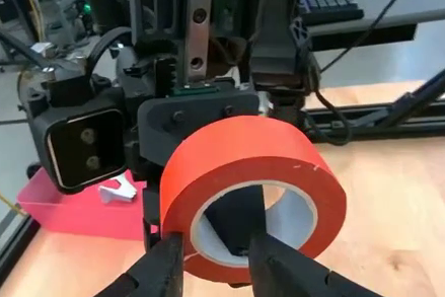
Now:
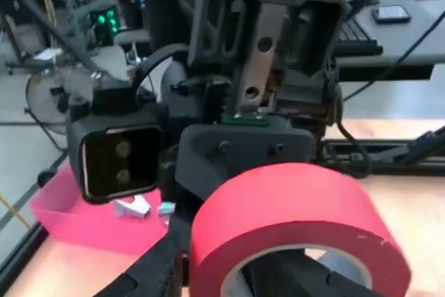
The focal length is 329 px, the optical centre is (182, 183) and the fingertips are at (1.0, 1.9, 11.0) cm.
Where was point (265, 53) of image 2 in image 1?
[201, 24]
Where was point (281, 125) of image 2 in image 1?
[228, 89]
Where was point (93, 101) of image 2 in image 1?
[51, 95]
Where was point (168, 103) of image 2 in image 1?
[123, 86]
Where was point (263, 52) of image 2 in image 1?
[199, 23]
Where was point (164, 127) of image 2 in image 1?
[123, 108]
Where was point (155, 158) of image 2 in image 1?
[120, 140]
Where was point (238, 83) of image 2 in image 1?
[183, 57]
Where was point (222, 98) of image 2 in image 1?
[171, 73]
